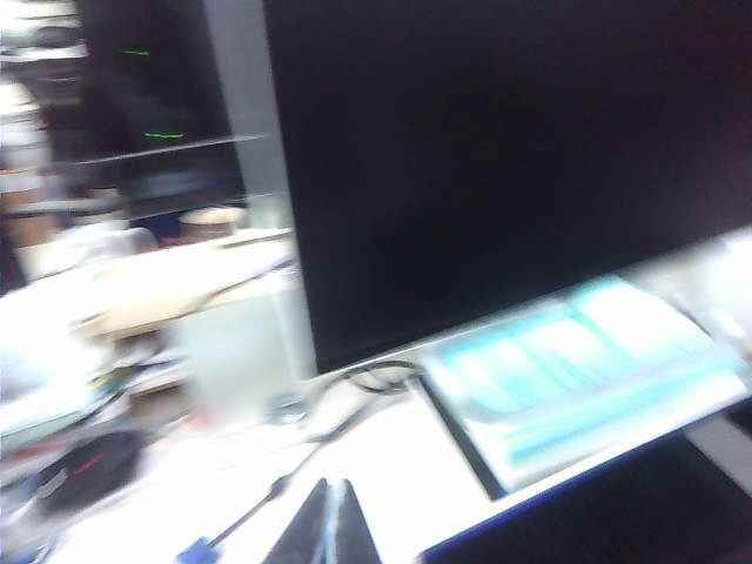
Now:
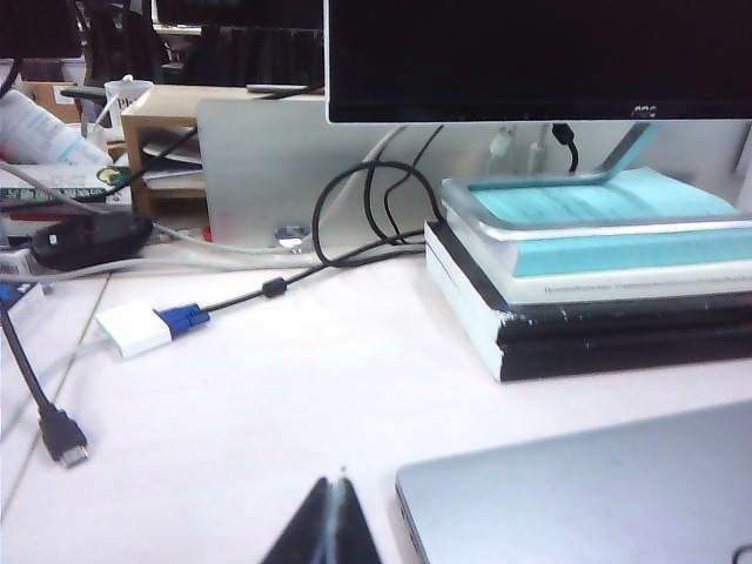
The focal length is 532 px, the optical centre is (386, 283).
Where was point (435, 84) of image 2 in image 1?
[401, 323]
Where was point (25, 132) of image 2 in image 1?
[3, 364]
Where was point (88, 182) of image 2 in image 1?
[79, 402]
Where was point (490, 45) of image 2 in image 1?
[446, 280]
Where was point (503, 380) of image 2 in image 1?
out of view
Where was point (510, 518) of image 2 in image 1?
out of view
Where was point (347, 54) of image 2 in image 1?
[314, 327]
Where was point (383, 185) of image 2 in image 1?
hidden
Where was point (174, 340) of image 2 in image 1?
out of view
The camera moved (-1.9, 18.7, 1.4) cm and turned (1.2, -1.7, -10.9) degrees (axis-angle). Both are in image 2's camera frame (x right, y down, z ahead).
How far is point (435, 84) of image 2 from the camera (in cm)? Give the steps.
In image 1: (401, 323)
Lens distortion: small
Without the rotation = (401, 323) rotated by (-1.2, 1.7, 10.9) degrees = (408, 338)
Parallax in y = 338 - 84 = 254 px
Pixels from centre = 338 - 283 = 55 px
Depth = (focal length × move down - pixels from centre × move ahead) / parallax = (532 × 18.7 - 55 × 1.4) / 254 = (9948.4 - 77) / 254 = 9871.4 / 254 = 38.9 cm
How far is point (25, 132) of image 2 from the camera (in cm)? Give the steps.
In image 1: (3, 364)
Lens distortion: small
Without the rotation = (3, 364) rotated by (-1.2, 1.7, 10.9) degrees = (16, 302)
Parallax in y = 302 - 132 = 170 px
Pixels from centre = 302 - 283 = 19 px
Depth = (focal length × move down - pixels from centre × move ahead) / parallax = (532 × 18.7 - 19 × 1.4) / 170 = (9948.4 - 26.6) / 170 = 9921.8 / 170 = 58.4 cm
